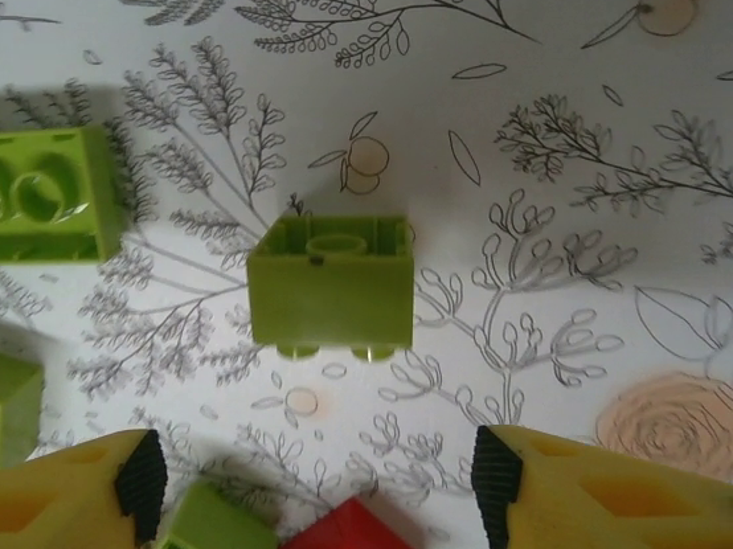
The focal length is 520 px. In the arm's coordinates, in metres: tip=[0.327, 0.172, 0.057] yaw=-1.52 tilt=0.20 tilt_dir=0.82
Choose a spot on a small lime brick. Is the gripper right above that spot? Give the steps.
Small lime brick: at (332, 282)
Going straight down, the gripper lands at: (341, 341)
Offset right in the image ≈ 0.001 m
Offset up in the image ≈ 0.028 m
Image right, in the arm's axes = (cos(yaw), sin(yaw)) = (cos(-1.52), sin(-1.52)) = (0.051, -0.999)
Image up, in the arm's axes = (-sin(yaw), cos(yaw)) = (0.999, 0.051)
Move = offset right · image right + offset up · image up = 0.001 · (0.051, -0.999) + 0.028 · (0.999, 0.051) = (0.028, 0.000) m
Goal = tip + move = (0.327, 0.172) + (0.028, 0.000) = (0.355, 0.172) m
Length of the move = √(0.028² + 0.000²) = 0.028 m
Lined up (within 0.02 m)? 0.028 ≥ 0.02, so no
